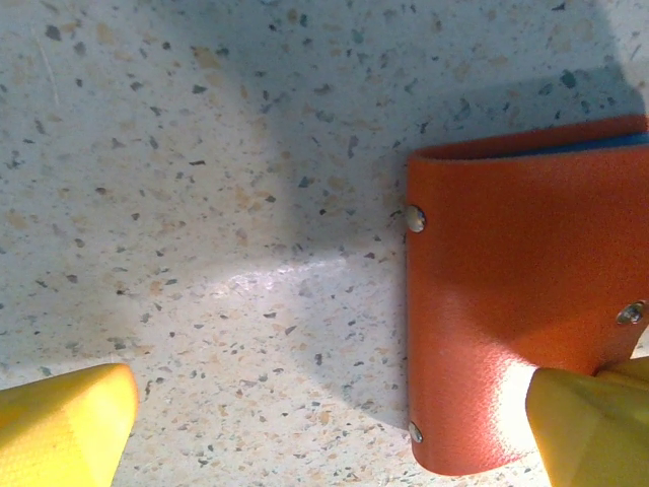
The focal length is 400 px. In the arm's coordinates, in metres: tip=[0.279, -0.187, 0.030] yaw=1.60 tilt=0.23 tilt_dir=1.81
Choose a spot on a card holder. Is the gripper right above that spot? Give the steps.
Card holder: at (517, 294)
Where the gripper would land: (313, 334)
Error right in the picture ≈ 0.049 m
Error up in the picture ≈ 0.017 m
Picture right, in the arm's axes = (cos(yaw), sin(yaw)) = (cos(1.60), sin(1.60)) = (-0.029, 1.000)
Picture up, in the arm's axes = (-sin(yaw), cos(yaw)) = (-1.000, -0.029)
Move = error right × picture right + error up × picture up = 0.049 × (-0.029, 1.000) + 0.017 × (-1.000, -0.029) = (-0.018, 0.049) m
Target = tip + move = (0.279, -0.187) + (-0.018, 0.049) = (0.261, -0.138) m
Length of the move = √((-0.018)² + 0.049²) = 0.052 m
Lined up (within 0.02 m)? 0.052 ≥ 0.02, so no
